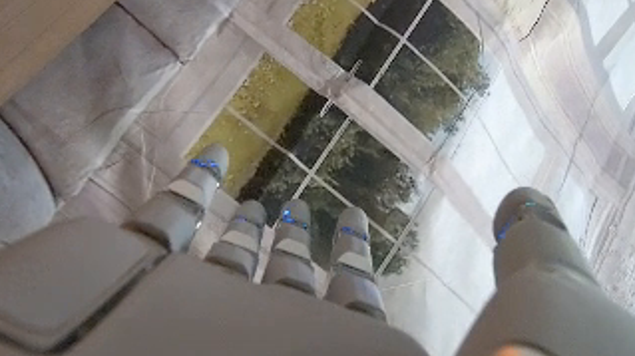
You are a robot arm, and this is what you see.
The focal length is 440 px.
Pixel x=241, y=40 is how far from the camera?
[a] 52.1 cm [b] 102.4 cm [c] 26.5 cm
Answer: [a]
Which one is closer to the lens, pixel x=144, y=94 or pixel x=564, y=46, in this image?
[a] pixel x=564, y=46 [b] pixel x=144, y=94
Answer: [b]
I'm checking: pixel x=407, y=90 further than 20 cm from the camera?
[a] No [b] Yes
Answer: [b]
Is the gap between the camera and pixel x=379, y=199 smaller than 100 cm?
[a] No [b] Yes
Answer: [b]
Find the depth of pixel x=152, y=8.
[a] 49.7 cm [b] 28.8 cm
Answer: [a]
Looking at this photo, what's the depth of pixel x=54, y=98?
[a] 28.9 cm [b] 45.6 cm
Answer: [b]
How distant is pixel x=144, y=94 from pixel x=152, y=8?
[a] 9.3 cm [b] 5.5 cm
Answer: [a]
Roughly how far is pixel x=241, y=40 from pixel x=379, y=199 in the actual scene?
[a] 23.7 cm [b] 35.8 cm
Answer: [a]
